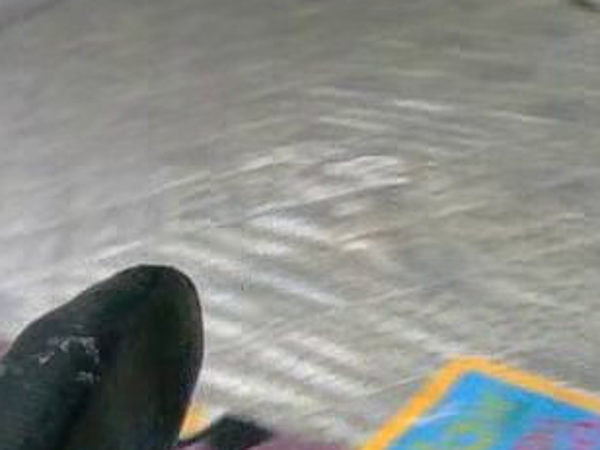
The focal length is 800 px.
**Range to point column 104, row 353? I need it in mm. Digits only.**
76

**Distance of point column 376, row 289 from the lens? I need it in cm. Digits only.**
69.0

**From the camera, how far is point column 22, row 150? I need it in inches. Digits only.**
42.3

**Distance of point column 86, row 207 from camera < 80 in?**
Yes

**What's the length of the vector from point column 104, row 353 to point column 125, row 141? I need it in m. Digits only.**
0.986

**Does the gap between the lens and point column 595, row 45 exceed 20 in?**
Yes

